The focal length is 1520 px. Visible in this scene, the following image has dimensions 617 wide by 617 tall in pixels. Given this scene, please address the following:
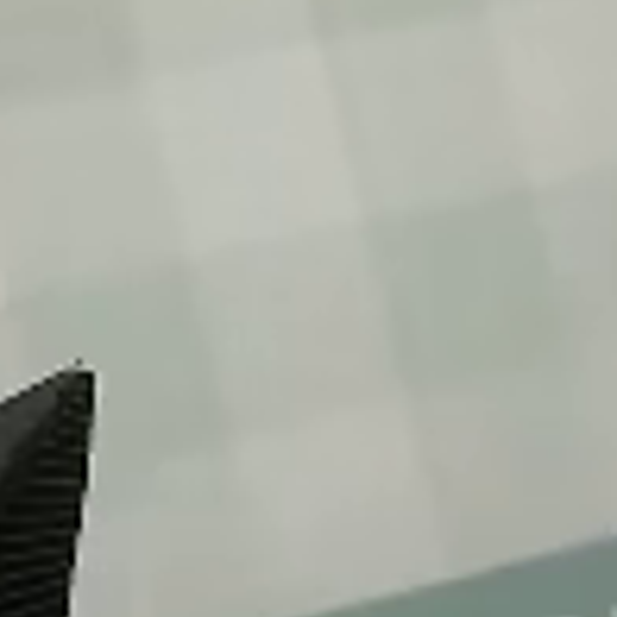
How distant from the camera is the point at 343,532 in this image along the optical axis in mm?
334

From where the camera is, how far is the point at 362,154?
0.333 metres

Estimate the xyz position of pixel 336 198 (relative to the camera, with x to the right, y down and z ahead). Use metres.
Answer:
(0.006, -0.024, 0.333)

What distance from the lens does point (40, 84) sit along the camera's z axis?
0.328 metres

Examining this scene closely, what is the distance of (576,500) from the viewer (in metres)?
0.337

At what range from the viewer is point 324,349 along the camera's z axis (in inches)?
13.11

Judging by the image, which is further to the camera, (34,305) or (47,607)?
(34,305)

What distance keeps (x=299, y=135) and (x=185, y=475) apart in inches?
3.06

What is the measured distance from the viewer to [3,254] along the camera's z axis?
0.328 m

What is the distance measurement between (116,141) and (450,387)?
9.1cm

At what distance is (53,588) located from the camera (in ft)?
0.378

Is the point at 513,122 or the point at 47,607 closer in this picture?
the point at 47,607

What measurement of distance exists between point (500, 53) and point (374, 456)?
0.094 m

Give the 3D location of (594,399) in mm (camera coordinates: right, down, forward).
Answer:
(64, 21, 338)

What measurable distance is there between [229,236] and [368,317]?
0.115 feet

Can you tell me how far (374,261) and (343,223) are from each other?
11mm

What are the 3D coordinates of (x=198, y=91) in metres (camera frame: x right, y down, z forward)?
(-0.024, -0.047, 0.330)

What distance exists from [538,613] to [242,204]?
0.111 m

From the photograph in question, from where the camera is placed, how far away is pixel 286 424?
0.333 m

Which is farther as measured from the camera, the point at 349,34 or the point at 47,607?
the point at 349,34

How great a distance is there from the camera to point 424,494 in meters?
0.335
